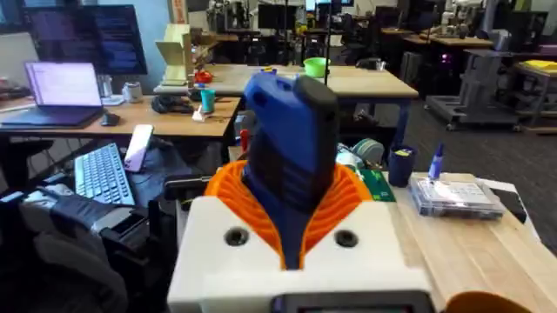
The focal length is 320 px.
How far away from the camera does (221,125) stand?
1.587 m

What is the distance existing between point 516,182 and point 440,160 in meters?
2.113

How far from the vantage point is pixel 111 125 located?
5.050ft

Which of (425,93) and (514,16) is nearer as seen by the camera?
(514,16)

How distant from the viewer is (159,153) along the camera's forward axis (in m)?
1.014

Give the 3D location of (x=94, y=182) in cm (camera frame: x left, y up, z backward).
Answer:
(50.6, -8.2, -85.7)

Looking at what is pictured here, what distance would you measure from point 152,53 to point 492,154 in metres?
3.092

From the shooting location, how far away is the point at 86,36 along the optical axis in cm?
165.8

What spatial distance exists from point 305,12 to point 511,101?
111.24 inches

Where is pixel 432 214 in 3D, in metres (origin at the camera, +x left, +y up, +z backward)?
(-0.360, -0.149, -0.761)

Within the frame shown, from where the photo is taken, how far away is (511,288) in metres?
0.574

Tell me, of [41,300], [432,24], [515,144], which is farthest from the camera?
[432,24]

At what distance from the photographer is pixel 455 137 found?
3.267m

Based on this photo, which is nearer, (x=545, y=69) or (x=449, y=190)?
(x=449, y=190)

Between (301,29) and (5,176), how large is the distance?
136.39 inches

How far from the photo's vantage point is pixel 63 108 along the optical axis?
171.0 cm

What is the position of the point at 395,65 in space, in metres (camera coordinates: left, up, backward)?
(-1.775, 1.357, -4.994)

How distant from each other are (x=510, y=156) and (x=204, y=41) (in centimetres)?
346.4

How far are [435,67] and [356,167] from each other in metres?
4.090

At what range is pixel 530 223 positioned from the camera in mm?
1172

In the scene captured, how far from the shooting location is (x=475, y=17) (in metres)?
4.052

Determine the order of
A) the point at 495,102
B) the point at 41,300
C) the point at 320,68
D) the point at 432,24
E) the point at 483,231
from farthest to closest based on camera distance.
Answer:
the point at 432,24
the point at 495,102
the point at 320,68
the point at 41,300
the point at 483,231

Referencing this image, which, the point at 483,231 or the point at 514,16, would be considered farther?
the point at 514,16
